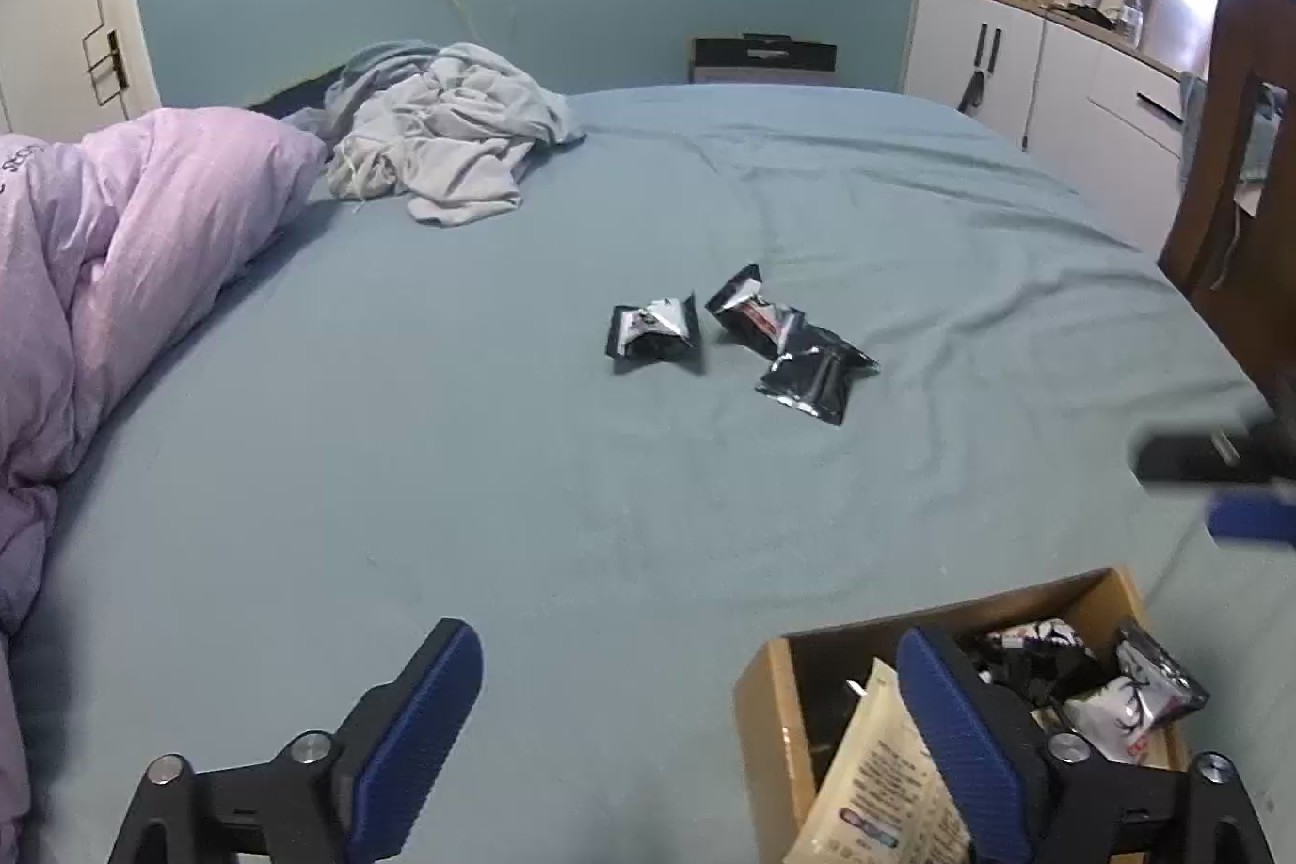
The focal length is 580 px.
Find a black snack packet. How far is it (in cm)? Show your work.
Location: (659, 329)
Opposite edges: (606, 339), (697, 323)
Apparent size = sqrt((697 - 606)^2 + (339 - 323)^2) = 92 px
Physical size ≈ 5.9 cm
Depth = focal length * physical size / apparent size = 580 * 5.9 / 92 = 37.2 cm
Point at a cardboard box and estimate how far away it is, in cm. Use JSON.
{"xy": [790, 691], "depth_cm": 17.2}
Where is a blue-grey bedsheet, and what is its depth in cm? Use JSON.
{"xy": [397, 431], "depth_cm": 33.2}
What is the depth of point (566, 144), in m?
0.607
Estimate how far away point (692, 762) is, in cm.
22.6
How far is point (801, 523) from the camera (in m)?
0.302
